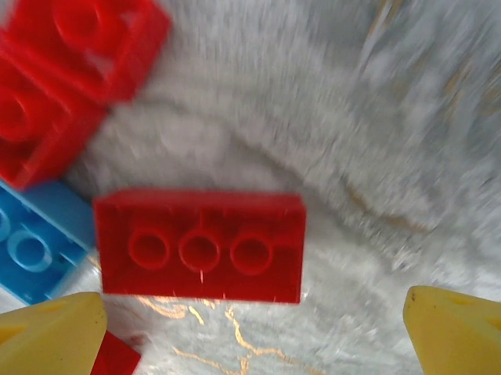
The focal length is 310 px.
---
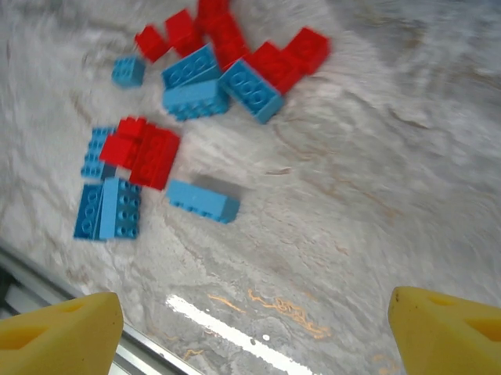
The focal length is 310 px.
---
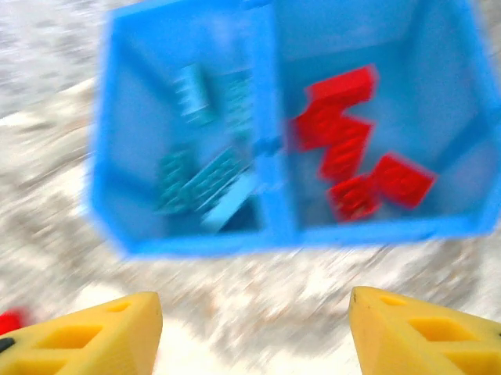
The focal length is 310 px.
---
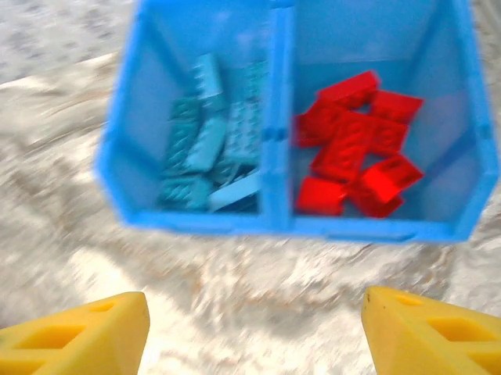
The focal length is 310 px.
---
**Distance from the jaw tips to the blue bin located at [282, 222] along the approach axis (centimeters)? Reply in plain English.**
Around 15.4 cm forward.

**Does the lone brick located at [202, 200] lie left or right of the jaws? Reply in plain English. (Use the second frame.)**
left

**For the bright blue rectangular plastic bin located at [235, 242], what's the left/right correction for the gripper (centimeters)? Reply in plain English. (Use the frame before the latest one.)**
1.5 cm to the left.

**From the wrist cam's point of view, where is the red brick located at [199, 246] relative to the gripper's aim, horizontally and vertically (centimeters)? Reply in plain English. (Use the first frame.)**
Move the gripper 1.8 cm to the left and 1.2 cm up.

